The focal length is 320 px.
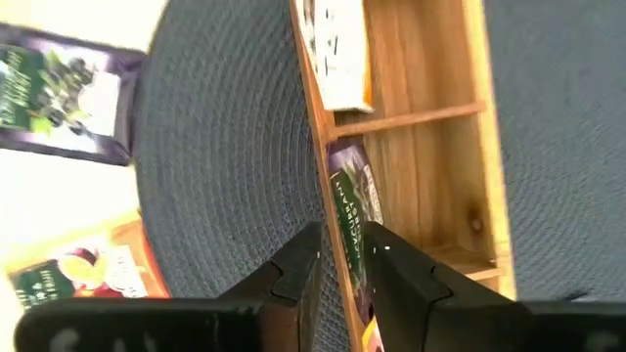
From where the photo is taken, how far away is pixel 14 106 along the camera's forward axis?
0.564 ft

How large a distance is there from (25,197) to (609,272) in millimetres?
362

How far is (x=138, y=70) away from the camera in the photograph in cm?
17.5

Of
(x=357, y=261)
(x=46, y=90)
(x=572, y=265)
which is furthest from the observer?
(x=572, y=265)

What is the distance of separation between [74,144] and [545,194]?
282 millimetres

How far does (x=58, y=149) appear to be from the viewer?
17.6 centimetres

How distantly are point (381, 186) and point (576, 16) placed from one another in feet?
0.514

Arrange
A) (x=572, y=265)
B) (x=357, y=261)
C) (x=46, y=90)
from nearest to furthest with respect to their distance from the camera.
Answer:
(x=357, y=261)
(x=46, y=90)
(x=572, y=265)

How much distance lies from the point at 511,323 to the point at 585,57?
0.227m

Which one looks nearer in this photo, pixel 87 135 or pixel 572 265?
pixel 87 135

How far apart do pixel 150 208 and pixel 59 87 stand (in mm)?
82

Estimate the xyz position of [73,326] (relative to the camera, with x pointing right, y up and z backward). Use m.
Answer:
(-0.026, -0.016, -0.034)

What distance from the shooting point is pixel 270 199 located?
0.612 feet

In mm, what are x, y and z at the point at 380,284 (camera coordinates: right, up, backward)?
(18, -28, -85)

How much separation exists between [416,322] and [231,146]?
14.5 cm

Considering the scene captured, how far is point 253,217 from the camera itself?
0.187 meters

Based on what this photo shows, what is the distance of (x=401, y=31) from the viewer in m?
0.173

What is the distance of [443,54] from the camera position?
0.162 metres

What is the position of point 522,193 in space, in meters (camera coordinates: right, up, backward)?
(0.130, -0.009, -0.196)

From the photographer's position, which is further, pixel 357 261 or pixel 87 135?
pixel 87 135

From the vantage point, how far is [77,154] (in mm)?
177

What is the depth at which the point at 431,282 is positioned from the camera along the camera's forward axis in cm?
6.5
